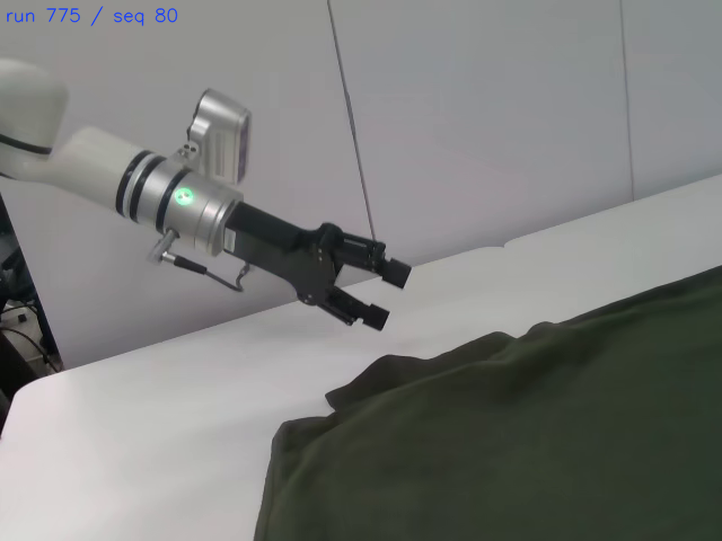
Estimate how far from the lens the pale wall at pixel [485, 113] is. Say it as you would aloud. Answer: Eighty-eight centimetres
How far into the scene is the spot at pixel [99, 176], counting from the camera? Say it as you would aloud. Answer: Fifty-two centimetres
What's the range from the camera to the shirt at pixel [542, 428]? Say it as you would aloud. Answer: Forty-eight centimetres
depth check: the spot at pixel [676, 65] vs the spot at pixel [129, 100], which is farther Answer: The spot at pixel [676, 65]
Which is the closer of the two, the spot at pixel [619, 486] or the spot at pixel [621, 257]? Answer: The spot at pixel [619, 486]
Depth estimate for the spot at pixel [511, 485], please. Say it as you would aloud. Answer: Forty-three centimetres
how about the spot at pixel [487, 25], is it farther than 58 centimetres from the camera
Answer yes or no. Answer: Yes
